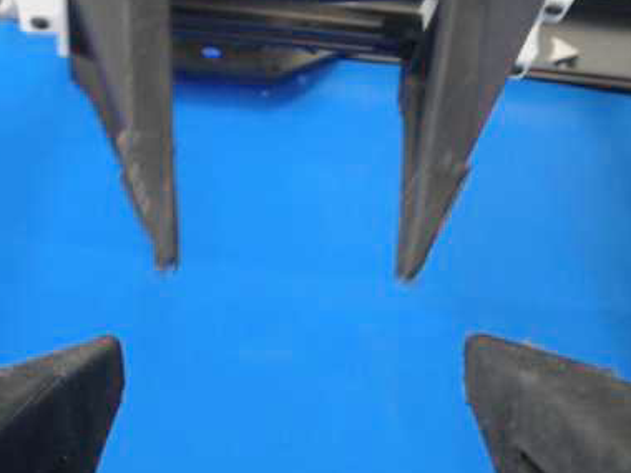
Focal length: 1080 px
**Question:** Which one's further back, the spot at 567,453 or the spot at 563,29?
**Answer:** the spot at 563,29

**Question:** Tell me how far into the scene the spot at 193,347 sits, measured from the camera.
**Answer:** approximately 0.528 m

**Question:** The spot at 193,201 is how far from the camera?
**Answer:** approximately 0.621 m

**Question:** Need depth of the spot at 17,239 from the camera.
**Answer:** approximately 0.571 m

